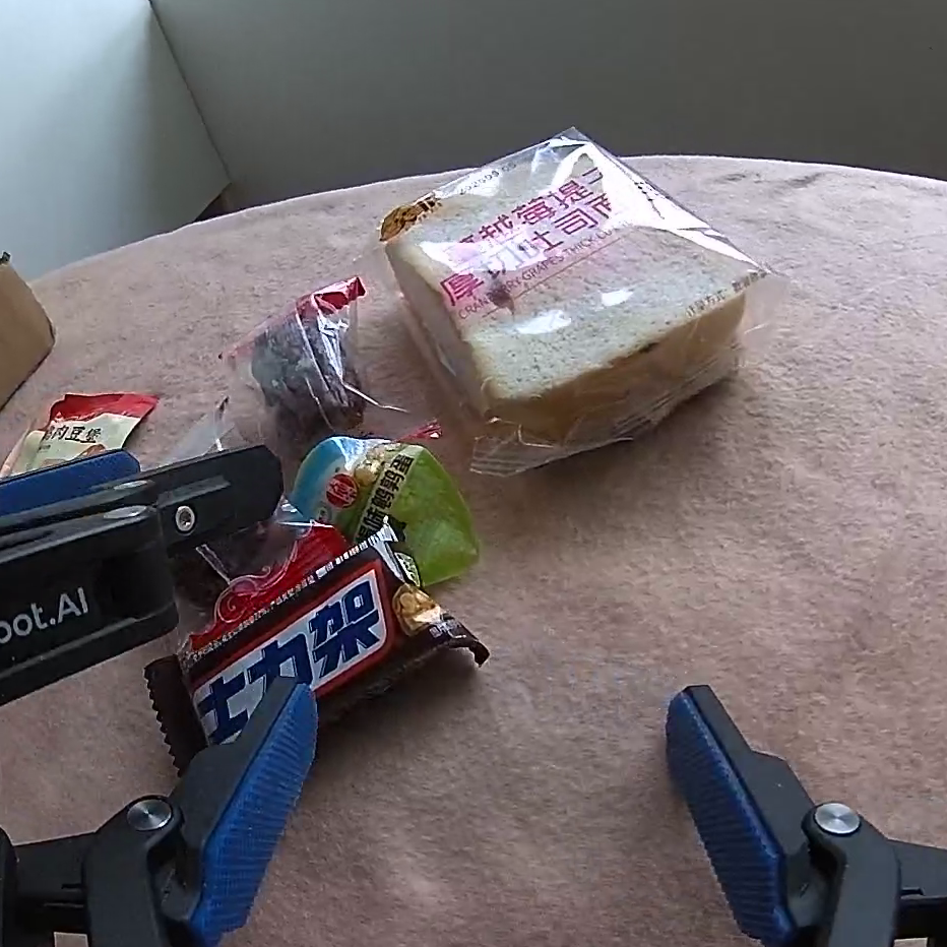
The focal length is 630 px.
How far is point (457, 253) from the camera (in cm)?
17.9
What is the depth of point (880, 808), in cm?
9.9
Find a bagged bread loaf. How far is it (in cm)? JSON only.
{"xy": [574, 302], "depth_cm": 15.7}
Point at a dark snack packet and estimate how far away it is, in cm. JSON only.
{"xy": [342, 623], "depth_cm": 12.8}
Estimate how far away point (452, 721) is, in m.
0.132
